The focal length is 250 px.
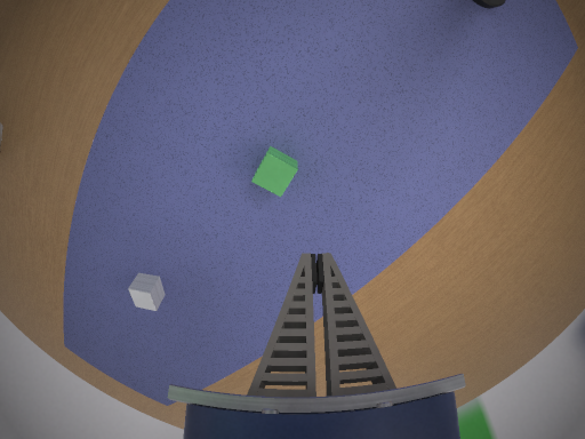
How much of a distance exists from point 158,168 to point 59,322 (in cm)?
270.5

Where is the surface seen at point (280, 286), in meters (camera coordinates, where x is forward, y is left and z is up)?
(0.431, 0.021, -0.116)

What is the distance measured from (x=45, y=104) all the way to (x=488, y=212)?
2.33 metres

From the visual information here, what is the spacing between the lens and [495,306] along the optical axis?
140.0cm

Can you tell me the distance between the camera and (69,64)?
26.88 inches

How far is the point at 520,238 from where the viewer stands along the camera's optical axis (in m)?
1.11

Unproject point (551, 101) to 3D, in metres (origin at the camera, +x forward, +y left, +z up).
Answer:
(0.720, -1.348, 0.616)

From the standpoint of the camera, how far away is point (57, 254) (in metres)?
1.19

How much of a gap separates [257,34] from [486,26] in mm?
332

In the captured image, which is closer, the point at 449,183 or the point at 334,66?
the point at 334,66

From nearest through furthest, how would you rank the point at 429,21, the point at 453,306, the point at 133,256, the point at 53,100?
the point at 429,21 → the point at 133,256 → the point at 53,100 → the point at 453,306

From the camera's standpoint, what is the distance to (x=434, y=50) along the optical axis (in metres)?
0.25

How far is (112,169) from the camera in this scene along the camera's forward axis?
0.33 m

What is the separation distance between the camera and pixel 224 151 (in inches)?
12.62

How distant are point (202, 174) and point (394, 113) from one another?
0.27 meters

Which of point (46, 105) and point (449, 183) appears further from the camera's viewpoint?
point (46, 105)

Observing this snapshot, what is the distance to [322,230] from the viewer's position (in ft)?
1.24
